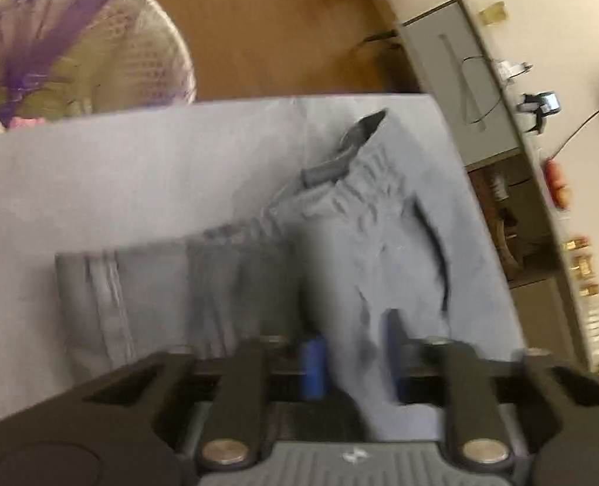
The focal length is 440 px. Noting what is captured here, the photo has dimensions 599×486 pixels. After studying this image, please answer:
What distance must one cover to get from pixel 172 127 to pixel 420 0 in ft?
6.268

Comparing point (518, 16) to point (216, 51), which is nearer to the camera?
point (216, 51)

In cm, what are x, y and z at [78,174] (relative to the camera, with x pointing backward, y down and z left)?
(-17.4, -2.8, 9.8)

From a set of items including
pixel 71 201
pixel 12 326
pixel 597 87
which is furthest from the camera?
pixel 597 87

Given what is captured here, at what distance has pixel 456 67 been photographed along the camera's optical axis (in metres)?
1.429

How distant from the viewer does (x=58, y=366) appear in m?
0.147

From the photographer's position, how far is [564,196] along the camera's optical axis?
1.535m

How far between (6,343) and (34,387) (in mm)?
19

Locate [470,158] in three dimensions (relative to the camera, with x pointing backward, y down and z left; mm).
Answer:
(-1505, -310, -625)

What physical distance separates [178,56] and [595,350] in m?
1.915

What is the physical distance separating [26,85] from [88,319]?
51.1cm

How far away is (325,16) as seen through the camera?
57.19 inches

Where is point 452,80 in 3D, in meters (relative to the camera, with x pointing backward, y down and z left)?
(-1.455, -0.594, -0.546)

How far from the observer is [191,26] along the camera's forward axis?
37.06 inches

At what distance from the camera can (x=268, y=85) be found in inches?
43.79

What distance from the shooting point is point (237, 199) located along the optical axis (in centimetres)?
24.5

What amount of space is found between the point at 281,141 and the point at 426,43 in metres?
1.435

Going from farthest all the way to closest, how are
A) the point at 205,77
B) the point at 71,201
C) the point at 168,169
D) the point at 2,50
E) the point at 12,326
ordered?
the point at 205,77 → the point at 2,50 → the point at 168,169 → the point at 71,201 → the point at 12,326

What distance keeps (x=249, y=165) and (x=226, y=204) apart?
0.115ft

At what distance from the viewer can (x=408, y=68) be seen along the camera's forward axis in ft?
5.694

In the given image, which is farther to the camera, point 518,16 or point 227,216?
point 518,16

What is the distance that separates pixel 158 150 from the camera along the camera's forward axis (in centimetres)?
21.1

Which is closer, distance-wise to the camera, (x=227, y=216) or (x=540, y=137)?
(x=227, y=216)
